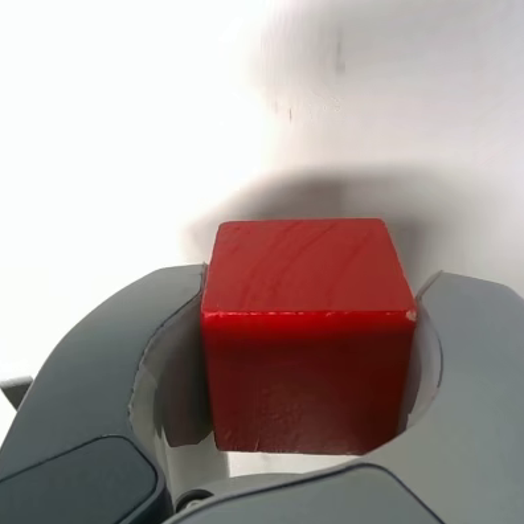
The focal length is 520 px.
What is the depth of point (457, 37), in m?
0.148
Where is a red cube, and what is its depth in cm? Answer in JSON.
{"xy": [308, 330], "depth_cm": 9.5}
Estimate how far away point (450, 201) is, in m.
0.175
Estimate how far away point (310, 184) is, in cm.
17.7
